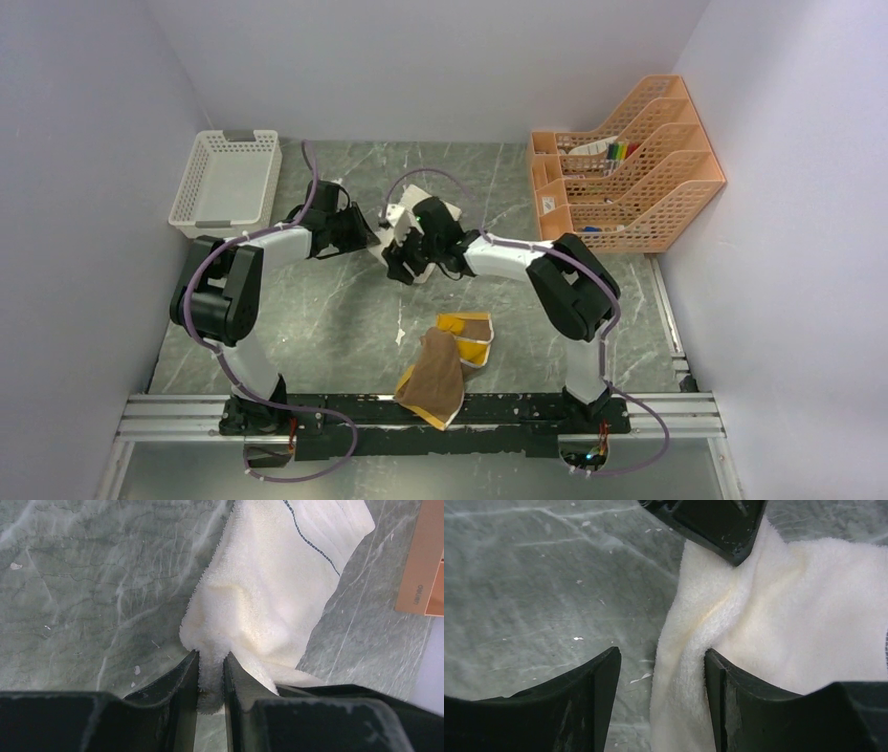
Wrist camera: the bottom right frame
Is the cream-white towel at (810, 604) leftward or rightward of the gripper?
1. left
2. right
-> 2. right
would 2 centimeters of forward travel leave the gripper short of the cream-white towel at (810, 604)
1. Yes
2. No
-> 1. Yes
